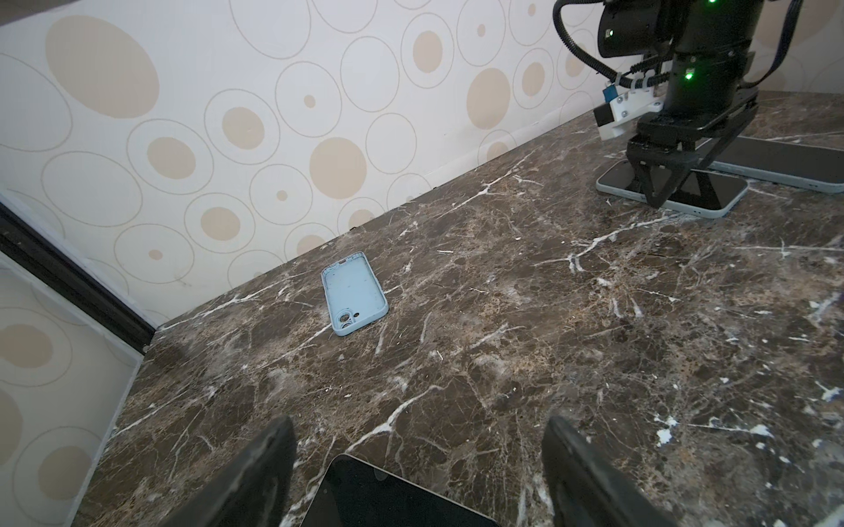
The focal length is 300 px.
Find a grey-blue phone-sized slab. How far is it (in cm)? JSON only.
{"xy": [356, 299], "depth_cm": 41.0}
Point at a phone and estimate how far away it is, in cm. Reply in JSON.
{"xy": [710, 191], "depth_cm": 36.0}
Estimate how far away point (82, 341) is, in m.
0.446
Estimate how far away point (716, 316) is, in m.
0.261
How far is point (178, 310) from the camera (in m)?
0.549
